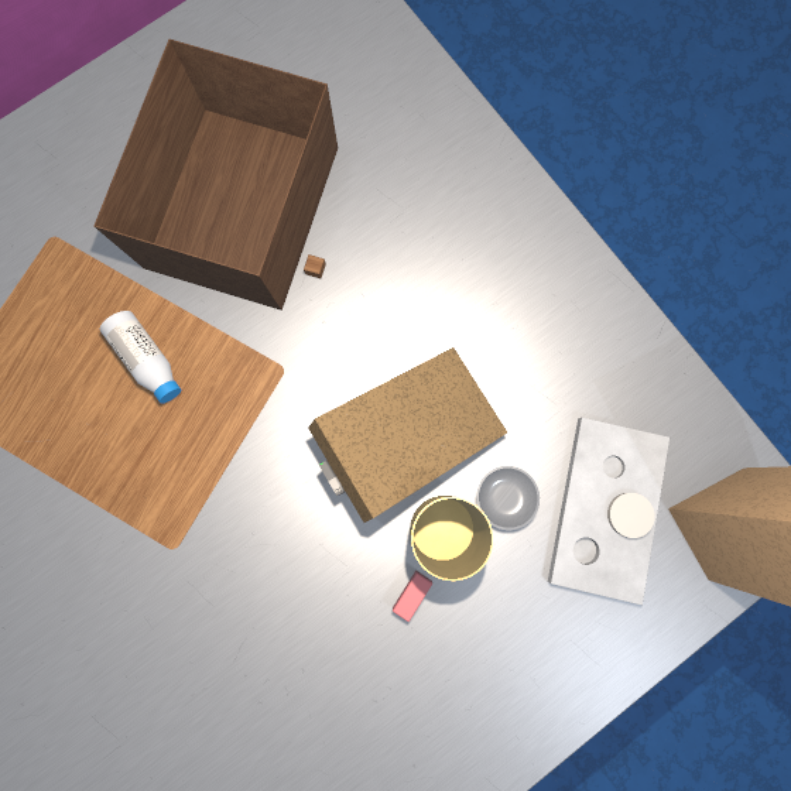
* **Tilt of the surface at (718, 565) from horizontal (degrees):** 90°
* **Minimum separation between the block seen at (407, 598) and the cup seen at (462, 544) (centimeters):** 2.0 cm
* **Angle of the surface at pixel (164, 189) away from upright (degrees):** 0°
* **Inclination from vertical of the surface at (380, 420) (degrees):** 68°
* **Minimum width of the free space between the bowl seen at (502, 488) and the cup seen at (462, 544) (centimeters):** 0.9 cm
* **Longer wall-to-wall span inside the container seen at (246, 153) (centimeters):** 23.7 cm
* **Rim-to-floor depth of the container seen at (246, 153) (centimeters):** 13.1 cm
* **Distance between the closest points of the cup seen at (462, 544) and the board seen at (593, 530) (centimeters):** 10.0 cm
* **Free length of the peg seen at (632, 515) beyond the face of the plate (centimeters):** 1.0 cm
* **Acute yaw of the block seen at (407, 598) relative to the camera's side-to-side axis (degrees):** 57°
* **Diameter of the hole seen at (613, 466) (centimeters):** 2.8 cm
